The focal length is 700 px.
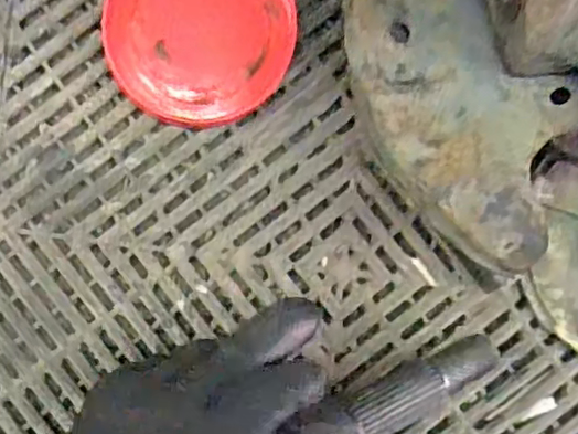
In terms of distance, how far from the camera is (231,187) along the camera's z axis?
39.6 cm

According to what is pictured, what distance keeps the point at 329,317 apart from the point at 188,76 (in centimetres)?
15.4

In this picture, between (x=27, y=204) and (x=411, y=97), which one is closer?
(x=411, y=97)

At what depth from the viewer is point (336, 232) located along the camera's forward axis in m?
0.41

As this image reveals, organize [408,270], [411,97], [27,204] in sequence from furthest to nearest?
[408,270], [27,204], [411,97]

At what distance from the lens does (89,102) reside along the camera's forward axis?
381mm

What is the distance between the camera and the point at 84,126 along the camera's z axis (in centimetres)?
37.9

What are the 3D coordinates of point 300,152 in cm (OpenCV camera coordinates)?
(0.4, -3.5, 40.5)

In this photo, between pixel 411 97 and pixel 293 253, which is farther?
pixel 293 253

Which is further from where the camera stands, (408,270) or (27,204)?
(408,270)

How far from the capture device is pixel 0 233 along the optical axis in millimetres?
364

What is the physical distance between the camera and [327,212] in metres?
0.41

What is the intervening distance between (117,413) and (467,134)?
190mm

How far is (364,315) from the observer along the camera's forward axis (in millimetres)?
405

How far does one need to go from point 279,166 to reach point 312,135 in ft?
0.09

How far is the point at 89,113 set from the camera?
14.97 inches

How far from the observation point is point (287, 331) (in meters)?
0.31

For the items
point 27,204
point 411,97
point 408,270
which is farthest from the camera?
point 408,270

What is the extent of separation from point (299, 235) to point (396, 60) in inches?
4.47

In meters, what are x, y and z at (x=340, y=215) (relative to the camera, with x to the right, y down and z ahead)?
(0.026, 0.000, 0.407)

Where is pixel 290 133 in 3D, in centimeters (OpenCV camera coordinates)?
(-0.1, -4.6, 40.4)

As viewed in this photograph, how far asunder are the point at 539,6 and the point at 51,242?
0.25 m

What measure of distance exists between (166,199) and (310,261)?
0.288ft
